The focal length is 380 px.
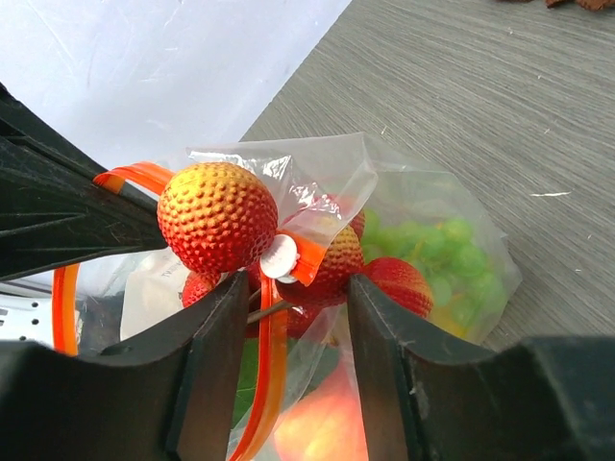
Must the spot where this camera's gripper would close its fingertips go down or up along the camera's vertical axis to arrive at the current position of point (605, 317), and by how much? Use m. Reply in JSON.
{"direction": "down", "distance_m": 0.033}

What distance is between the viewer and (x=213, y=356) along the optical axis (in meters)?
0.094

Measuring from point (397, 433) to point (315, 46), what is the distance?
59.5cm

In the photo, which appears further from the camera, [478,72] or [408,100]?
[408,100]

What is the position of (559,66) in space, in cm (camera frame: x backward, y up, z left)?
(-30.6, 13.8, -21.1)

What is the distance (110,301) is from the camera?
0.422 m

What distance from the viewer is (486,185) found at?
312 millimetres

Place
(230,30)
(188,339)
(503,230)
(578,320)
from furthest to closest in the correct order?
(230,30) > (503,230) > (578,320) > (188,339)

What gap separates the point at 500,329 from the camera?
26.7cm

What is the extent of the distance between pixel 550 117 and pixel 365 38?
0.282 metres

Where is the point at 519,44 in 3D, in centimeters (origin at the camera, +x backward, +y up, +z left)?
(-33.8, 17.3, -19.7)

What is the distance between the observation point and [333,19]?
56.3cm

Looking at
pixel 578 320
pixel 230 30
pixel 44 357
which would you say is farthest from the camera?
pixel 230 30

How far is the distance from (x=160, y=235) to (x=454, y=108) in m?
0.309

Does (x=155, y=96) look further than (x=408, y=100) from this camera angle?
Yes

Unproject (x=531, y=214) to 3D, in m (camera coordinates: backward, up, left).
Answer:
(-0.280, 0.015, -0.172)

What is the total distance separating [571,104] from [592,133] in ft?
0.108

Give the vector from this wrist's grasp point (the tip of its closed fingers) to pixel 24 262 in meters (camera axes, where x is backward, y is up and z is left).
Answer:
(-0.010, 0.006, 0.117)

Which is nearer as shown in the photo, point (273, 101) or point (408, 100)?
point (408, 100)

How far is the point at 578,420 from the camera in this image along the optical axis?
0.031m

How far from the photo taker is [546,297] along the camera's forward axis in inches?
10.06

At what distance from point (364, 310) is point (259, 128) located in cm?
52.6

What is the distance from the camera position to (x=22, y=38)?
1.564ft

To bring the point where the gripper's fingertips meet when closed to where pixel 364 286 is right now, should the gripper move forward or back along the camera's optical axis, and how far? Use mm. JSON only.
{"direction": "back", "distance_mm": 25}

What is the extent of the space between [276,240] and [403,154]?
0.279 m

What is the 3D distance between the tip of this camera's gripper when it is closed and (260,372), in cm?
4.4

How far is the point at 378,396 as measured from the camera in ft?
0.305
